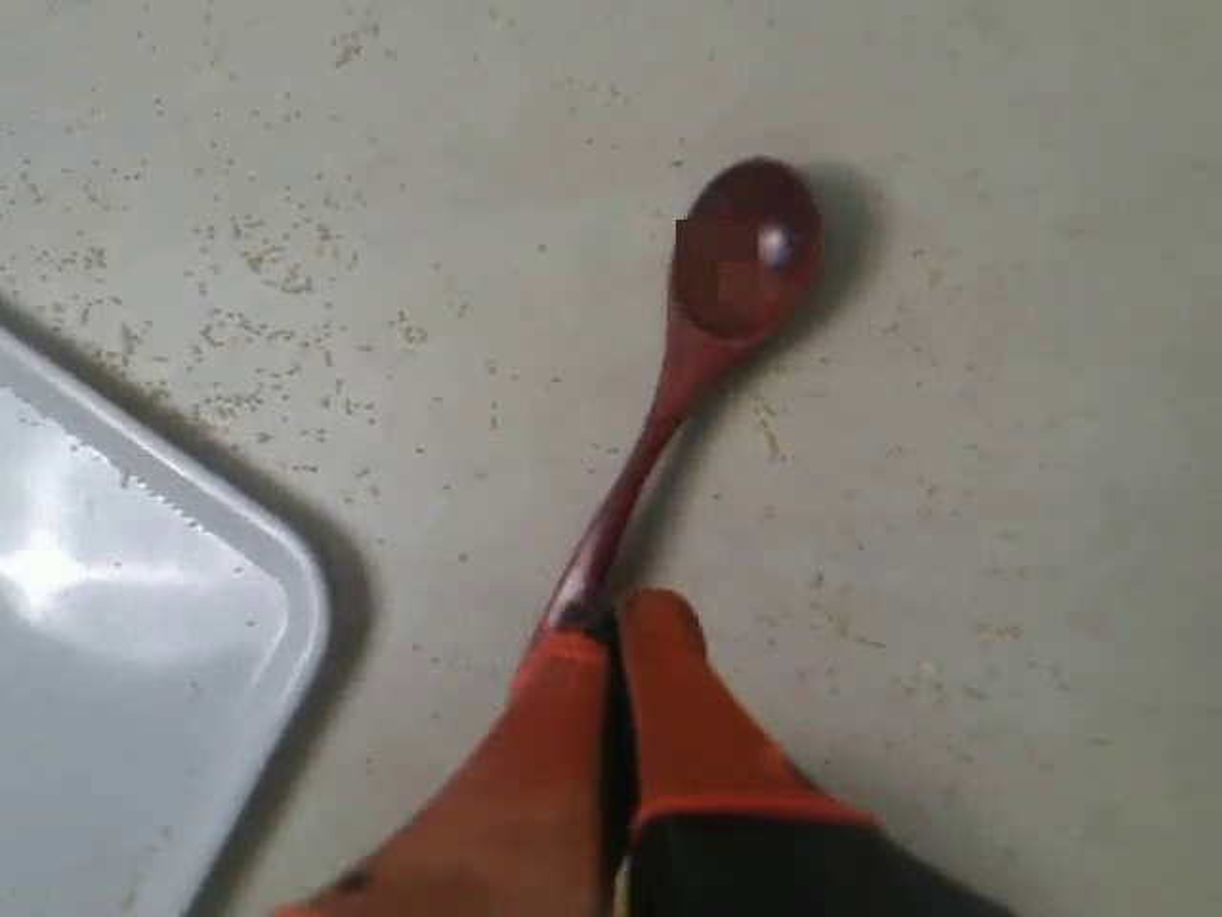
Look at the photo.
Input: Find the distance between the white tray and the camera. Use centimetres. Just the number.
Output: 30.0
